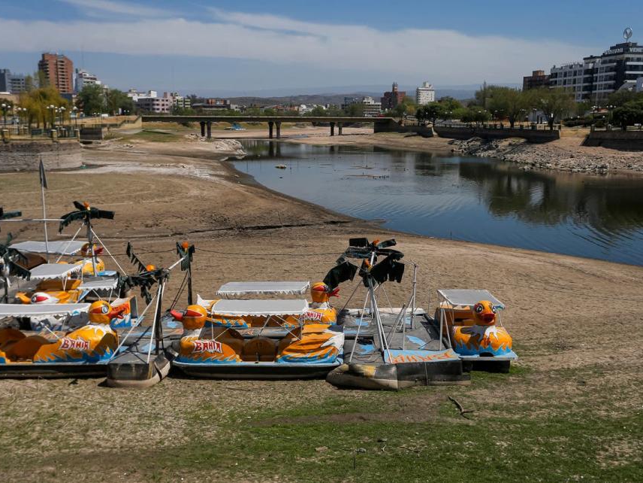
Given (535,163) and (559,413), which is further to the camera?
(535,163)

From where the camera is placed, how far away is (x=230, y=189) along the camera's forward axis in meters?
42.7

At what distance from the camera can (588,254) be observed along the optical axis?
2968 cm

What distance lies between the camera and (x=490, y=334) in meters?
13.3

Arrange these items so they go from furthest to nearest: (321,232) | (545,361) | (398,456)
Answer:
1. (321,232)
2. (545,361)
3. (398,456)

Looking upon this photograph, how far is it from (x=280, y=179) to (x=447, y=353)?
4941 cm

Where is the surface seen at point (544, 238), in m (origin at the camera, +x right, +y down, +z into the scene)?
(13.07, -0.20, 33.86)

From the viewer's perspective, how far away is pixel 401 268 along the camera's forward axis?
13297 mm

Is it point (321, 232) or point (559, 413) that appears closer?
point (559, 413)

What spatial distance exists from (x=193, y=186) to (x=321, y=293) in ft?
95.8

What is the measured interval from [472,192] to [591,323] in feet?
126

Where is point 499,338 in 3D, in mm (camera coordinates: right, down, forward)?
(4059, 2205, 13249)

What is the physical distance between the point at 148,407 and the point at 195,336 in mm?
2118

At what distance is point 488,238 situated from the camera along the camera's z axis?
33797 millimetres

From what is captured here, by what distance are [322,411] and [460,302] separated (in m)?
4.99

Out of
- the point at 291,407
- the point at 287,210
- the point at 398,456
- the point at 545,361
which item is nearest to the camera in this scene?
the point at 398,456

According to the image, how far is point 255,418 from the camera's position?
1093cm

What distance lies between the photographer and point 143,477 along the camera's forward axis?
8.88 metres

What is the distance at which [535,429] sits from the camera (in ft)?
34.1

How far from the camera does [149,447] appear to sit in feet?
32.3

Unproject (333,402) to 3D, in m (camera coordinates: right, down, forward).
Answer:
(0.23, 3.22, 11.66)

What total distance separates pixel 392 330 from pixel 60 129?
6142 cm
